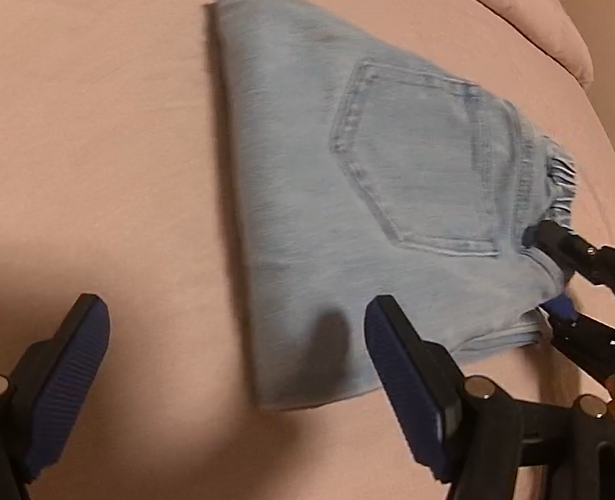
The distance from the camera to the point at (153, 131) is 0.159 meters.
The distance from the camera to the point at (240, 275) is 0.158 meters.
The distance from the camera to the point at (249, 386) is 0.145 meters.
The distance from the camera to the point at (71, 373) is 0.078 meters.
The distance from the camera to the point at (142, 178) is 0.151 meters.
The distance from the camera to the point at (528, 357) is 0.241 meters.
